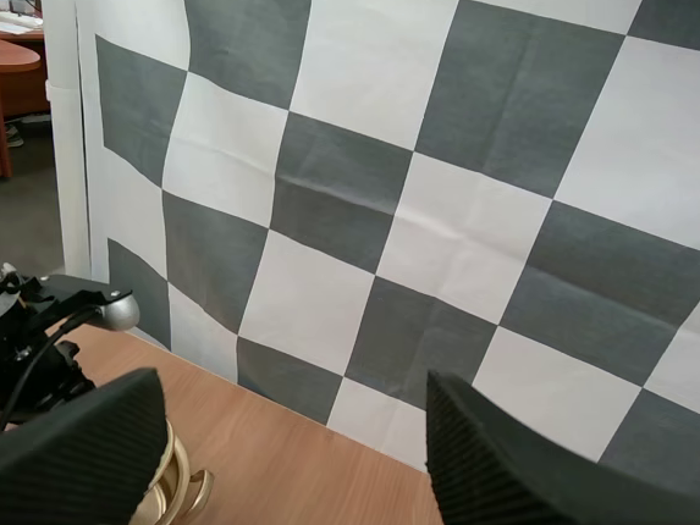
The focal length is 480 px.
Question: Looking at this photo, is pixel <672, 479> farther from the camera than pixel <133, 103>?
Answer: no

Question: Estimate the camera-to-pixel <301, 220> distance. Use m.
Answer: 0.601

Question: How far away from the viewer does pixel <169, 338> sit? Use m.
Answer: 0.776

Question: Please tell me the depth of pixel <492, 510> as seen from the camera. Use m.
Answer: 0.076

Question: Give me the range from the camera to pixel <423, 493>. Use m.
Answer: 0.601

